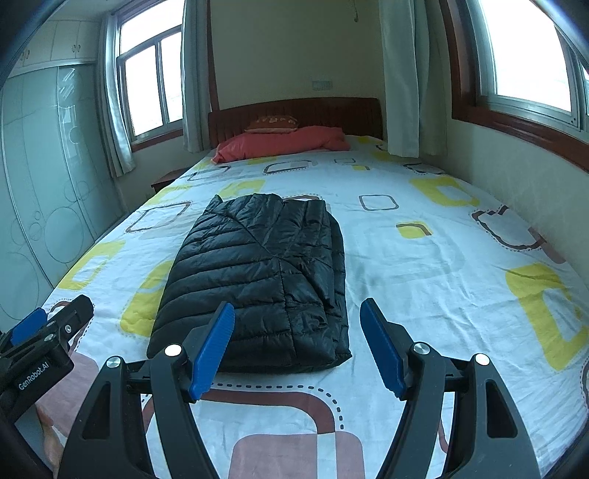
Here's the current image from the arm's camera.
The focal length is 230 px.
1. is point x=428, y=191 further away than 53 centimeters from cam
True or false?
true
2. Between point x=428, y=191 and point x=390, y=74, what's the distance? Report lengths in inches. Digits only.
21.5
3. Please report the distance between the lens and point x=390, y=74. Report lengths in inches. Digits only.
27.7
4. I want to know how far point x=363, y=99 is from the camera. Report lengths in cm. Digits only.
157.9
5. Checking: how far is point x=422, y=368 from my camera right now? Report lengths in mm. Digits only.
62
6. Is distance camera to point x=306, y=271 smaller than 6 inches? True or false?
false
